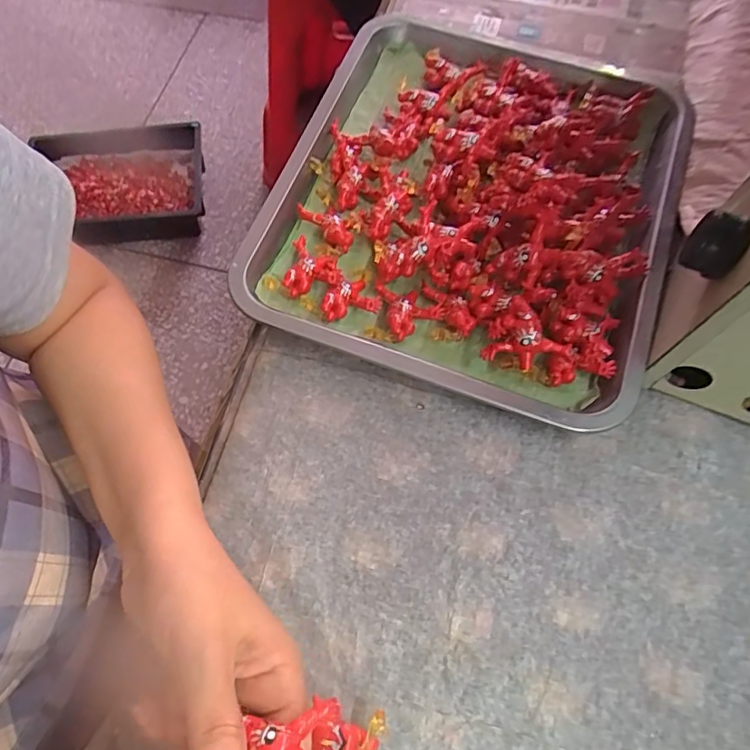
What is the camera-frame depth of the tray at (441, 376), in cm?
37.1
